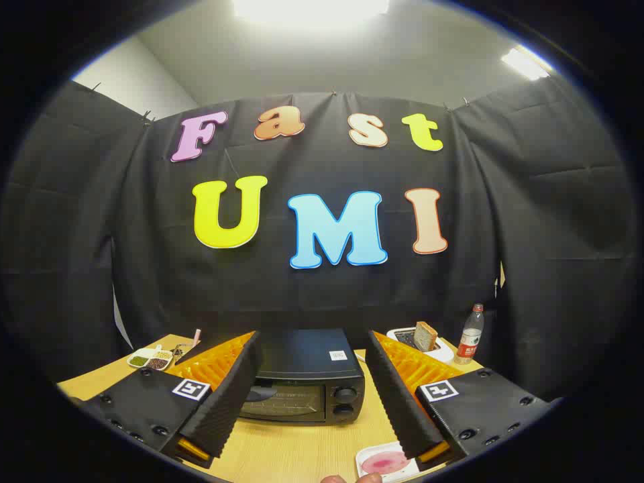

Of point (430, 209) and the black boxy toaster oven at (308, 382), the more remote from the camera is point (430, 209).
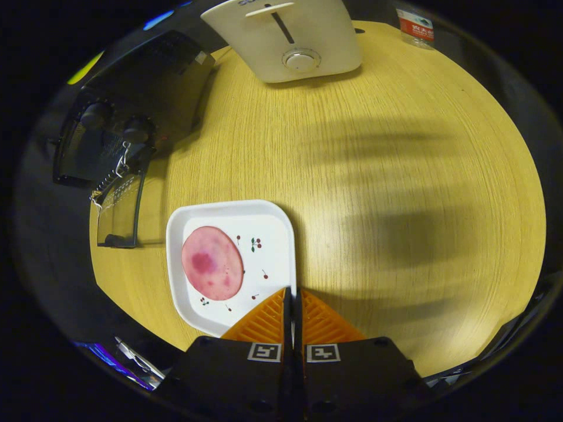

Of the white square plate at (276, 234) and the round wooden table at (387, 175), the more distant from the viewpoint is the white square plate.
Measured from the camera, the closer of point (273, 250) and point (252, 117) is point (273, 250).
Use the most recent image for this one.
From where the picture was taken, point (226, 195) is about 0.17 meters away.
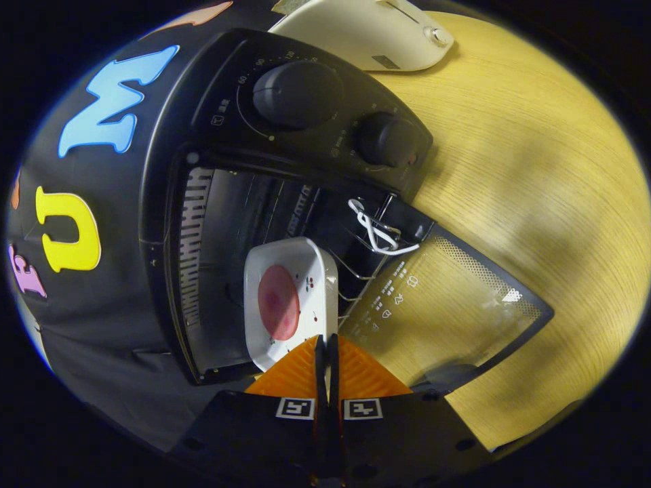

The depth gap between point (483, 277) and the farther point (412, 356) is 0.03 meters.
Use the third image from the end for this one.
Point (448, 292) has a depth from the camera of 0.78 meters.
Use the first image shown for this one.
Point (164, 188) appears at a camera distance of 0.75 meters.
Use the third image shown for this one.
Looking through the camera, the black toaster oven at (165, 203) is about 0.08 meters away.
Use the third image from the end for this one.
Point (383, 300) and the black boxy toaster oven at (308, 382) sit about 0.55 meters from each other.
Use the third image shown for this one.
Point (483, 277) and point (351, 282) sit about 0.11 meters from each other.
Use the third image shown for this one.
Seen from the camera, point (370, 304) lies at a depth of 0.20 meters.
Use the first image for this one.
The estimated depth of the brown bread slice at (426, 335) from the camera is 0.41 meters.
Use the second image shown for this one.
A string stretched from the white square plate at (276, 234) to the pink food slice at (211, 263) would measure 0.08 meters.
